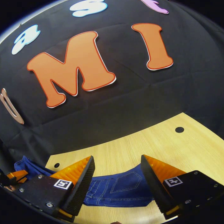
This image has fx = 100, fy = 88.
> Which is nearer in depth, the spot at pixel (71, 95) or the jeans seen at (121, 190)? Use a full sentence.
Between the spot at pixel (71, 95) and the jeans seen at (121, 190), the one that comes first in depth is the jeans seen at (121, 190).
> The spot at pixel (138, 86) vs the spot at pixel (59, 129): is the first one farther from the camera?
no
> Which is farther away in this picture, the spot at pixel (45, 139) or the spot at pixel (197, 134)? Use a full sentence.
Of the spot at pixel (45, 139) and the spot at pixel (197, 134), the more distant from the viewpoint is the spot at pixel (45, 139).
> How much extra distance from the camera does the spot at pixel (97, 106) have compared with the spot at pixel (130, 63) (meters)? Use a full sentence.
The depth of the spot at pixel (97, 106) exceeds that of the spot at pixel (130, 63) by 0.093 m.
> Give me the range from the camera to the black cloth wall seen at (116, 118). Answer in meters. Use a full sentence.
Looking through the camera, the black cloth wall seen at (116, 118) is about 0.548 m away.
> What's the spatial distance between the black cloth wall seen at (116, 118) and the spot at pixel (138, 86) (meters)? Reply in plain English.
Straight-line distance, the black cloth wall seen at (116, 118) to the spot at pixel (138, 86): 0.220 m.
